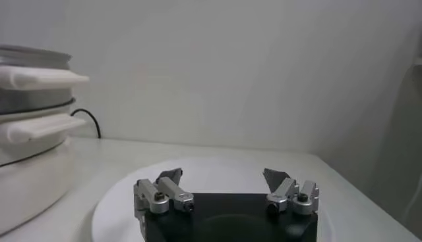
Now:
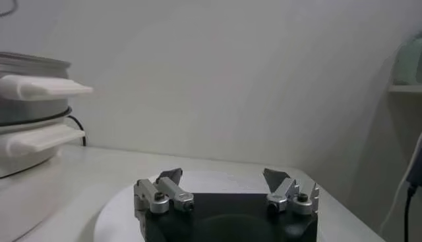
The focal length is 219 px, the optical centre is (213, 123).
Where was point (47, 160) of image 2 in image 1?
[54, 148]
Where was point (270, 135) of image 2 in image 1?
[280, 121]
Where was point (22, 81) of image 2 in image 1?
[14, 71]
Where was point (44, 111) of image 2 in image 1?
[44, 101]
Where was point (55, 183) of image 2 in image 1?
[63, 170]
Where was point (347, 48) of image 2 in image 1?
[363, 23]
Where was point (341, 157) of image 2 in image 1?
[360, 141]
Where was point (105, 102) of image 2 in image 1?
[115, 94]
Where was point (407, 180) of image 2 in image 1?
out of view
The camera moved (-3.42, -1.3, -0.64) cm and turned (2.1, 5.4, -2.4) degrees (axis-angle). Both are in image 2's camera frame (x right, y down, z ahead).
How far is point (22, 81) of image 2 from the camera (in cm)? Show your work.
Match in image 1: (14, 71)
Lens distortion: small
With the camera's turn undone = (14, 71) rotated by (-2.1, -5.4, 2.4) degrees = (-23, 65)
Parallax in x = -23 − 22 = -45 px
Pixels from centre = -23 − 213 = -236 px
Depth = (focal length × move right − pixels from centre × move ahead) / parallax = (219 × (-3.42) − (-236) × (-0.64)) / (-45) = (-748.98 − 151.04) / (-45) = -900.02 / (-45) = 20.0 cm
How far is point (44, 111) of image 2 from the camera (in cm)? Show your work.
Match in image 1: (44, 101)
Lens distortion: small
With the camera's turn undone = (44, 101) rotated by (-2.1, -5.4, 2.4) degrees = (10, 100)
Parallax in x = 10 − 44 = -34 px
Pixels from centre = 10 − 213 = -203 px
Depth = (focal length × move right − pixels from centre × move ahead) / parallax = (219 × (-3.42) − (-203) × (-0.64)) / (-34) = (-748.98 − 129.92) / (-34) = -878.9 / (-34) = 25.8 cm
